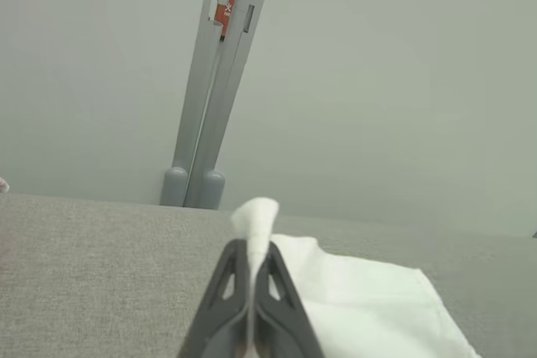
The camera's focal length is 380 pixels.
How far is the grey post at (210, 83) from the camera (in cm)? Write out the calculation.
Real size ≈ 7.3 cm
Edge pixels: (187, 78), (236, 89)
Apparent size = √((236 - 187)² + (89 - 78)²) = 50 px
Depth = focal length × real size / apparent size = 380 × 7.3 / 50 = 55.5 cm
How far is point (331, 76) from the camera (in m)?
0.583
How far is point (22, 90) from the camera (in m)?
0.500
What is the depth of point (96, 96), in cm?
52.7
